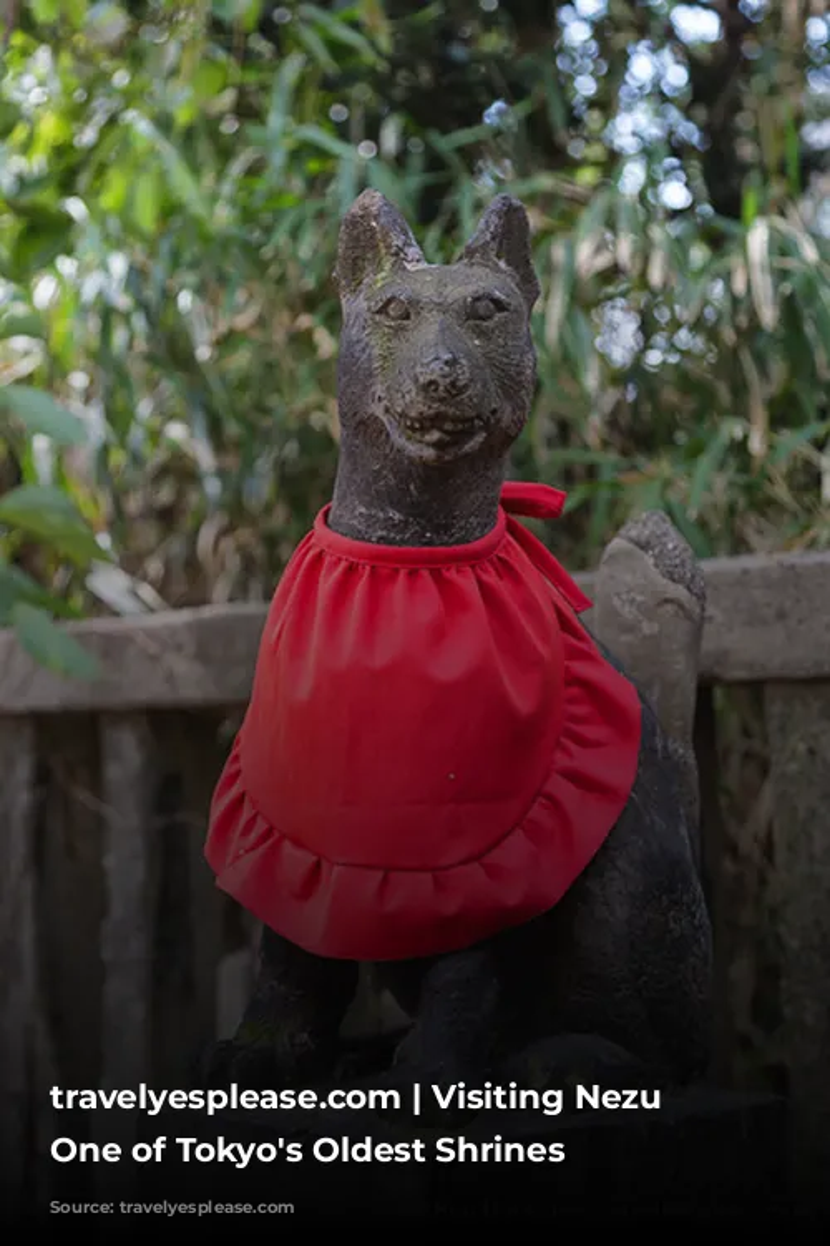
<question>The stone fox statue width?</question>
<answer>About 1.0 feet, judging by the image.</answer>
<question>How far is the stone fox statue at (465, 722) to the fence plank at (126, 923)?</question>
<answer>2.1 feet or so.</answer>
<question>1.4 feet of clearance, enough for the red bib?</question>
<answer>yes</answer>
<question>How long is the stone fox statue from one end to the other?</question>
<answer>2.0 feet or so.</answer>
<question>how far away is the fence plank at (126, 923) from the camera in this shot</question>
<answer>6.7 feet, roughly.</answer>
